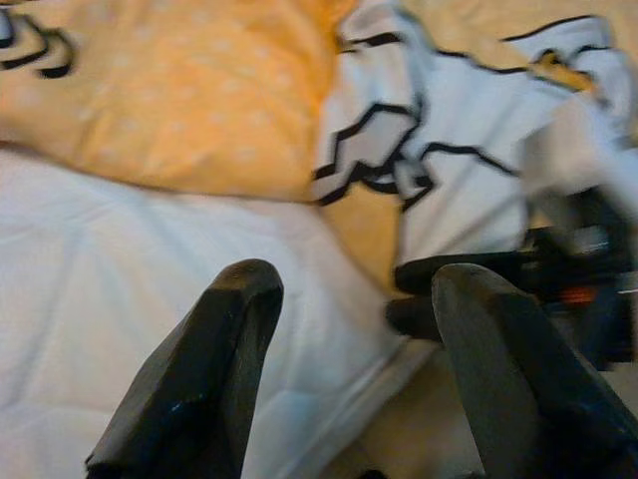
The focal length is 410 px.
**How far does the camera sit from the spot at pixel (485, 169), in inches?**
9.5 inches.

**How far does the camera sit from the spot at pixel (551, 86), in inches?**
10.8 inches.

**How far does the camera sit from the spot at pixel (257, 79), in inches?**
9.9 inches.

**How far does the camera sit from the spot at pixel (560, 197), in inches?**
5.0 inches.

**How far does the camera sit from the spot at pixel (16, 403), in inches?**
6.6 inches.

